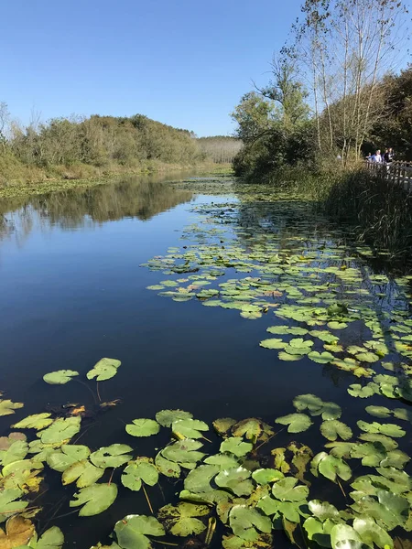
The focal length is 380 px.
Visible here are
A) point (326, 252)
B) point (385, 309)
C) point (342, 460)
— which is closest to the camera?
point (342, 460)

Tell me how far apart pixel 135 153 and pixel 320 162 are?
39331 mm

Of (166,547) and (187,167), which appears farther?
(187,167)

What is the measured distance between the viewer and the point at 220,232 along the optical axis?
7496 millimetres

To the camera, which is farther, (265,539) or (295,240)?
(295,240)

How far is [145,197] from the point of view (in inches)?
643

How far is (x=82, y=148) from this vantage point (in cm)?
3559

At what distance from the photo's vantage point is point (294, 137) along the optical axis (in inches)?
692

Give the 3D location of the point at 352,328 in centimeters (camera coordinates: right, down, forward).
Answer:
(118, 43, 304)

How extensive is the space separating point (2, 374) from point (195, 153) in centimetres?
7324

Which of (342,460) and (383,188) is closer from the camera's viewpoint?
(342,460)

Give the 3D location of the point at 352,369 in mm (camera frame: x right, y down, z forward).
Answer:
(953, 614, 2451)

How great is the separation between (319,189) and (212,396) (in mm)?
10708

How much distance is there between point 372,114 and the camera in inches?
543

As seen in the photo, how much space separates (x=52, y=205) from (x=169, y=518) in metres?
13.7

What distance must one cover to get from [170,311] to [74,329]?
0.86m

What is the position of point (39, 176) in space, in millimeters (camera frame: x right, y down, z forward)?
(-10884, -6446, 24766)

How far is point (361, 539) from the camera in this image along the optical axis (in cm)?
126

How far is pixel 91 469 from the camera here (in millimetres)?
1672

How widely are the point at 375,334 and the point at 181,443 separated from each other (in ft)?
6.02

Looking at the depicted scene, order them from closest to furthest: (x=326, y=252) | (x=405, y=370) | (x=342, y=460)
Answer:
(x=342, y=460) < (x=405, y=370) < (x=326, y=252)

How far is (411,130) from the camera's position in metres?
18.5

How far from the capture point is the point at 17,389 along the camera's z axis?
2363mm
